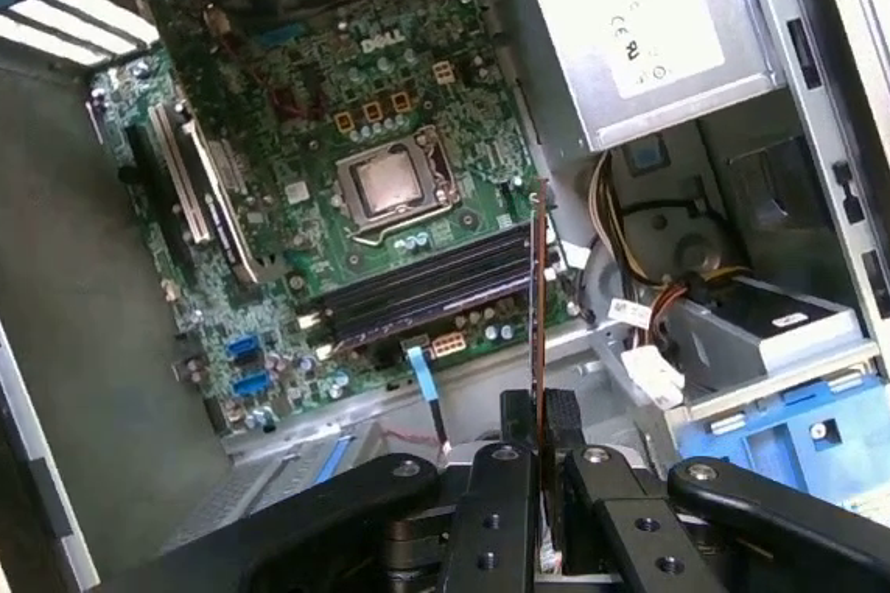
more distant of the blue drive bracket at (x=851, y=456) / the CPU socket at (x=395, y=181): CPU socket
